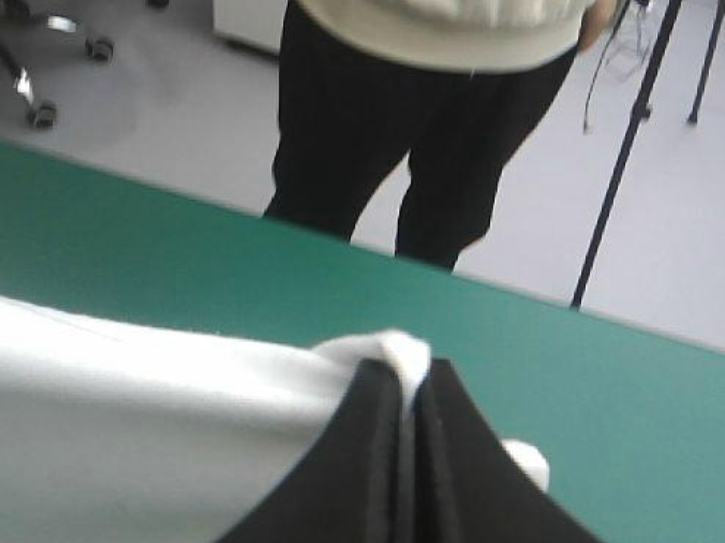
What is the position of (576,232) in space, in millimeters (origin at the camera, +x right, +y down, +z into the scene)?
(516, -94, 1728)

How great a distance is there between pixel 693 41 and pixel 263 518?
8.684 feet

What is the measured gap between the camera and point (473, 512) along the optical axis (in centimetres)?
7.7

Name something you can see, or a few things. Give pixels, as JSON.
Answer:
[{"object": "T-shirt", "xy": [90, 445]}]

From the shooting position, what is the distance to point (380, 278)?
22.68 inches

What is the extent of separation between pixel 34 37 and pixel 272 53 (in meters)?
0.628

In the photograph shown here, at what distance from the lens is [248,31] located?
6.617ft

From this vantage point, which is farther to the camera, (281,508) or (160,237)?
(160,237)

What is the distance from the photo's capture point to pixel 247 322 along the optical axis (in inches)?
20.94

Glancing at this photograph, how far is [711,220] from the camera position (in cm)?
182.8

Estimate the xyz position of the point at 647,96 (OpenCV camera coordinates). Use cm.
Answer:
(54.5, -33.4, 134.6)

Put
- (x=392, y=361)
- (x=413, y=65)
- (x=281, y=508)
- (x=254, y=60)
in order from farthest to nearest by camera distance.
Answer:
1. (x=254, y=60)
2. (x=413, y=65)
3. (x=392, y=361)
4. (x=281, y=508)

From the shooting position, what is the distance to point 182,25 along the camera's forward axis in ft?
6.897

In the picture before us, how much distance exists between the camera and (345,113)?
78.5 centimetres

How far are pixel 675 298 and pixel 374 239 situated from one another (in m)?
0.704

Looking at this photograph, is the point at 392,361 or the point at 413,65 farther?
the point at 413,65

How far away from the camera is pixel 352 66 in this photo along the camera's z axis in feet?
2.389

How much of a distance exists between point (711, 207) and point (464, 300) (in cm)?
154.4
